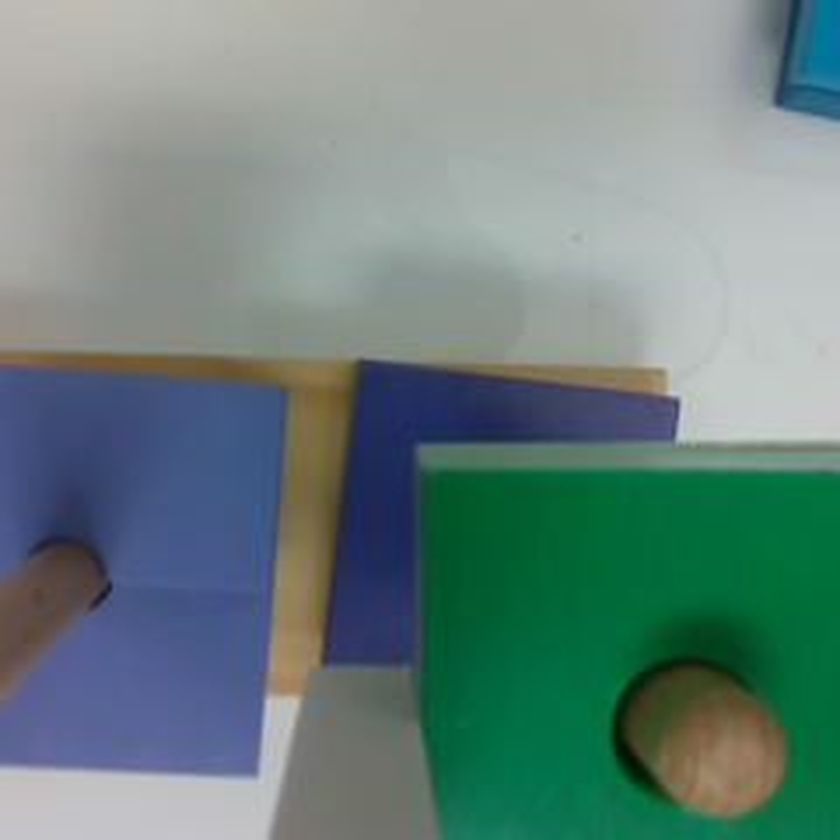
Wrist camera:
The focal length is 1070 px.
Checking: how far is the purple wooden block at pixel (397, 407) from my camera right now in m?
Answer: 0.259
